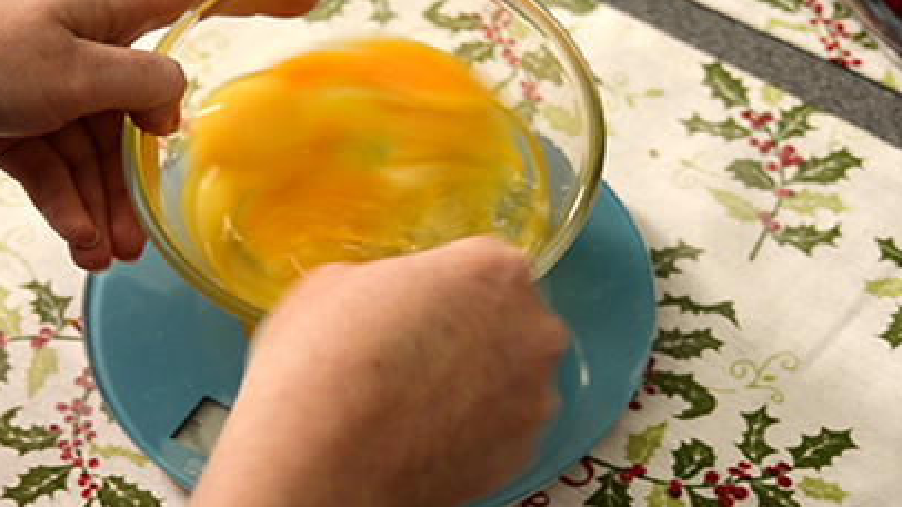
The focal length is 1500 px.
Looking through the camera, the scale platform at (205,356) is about 21 inches away.
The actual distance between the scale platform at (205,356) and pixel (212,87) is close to 4 inches.
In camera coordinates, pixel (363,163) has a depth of 20 inches.
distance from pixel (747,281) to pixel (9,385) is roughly 11 inches
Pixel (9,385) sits 22 inches from the camera.
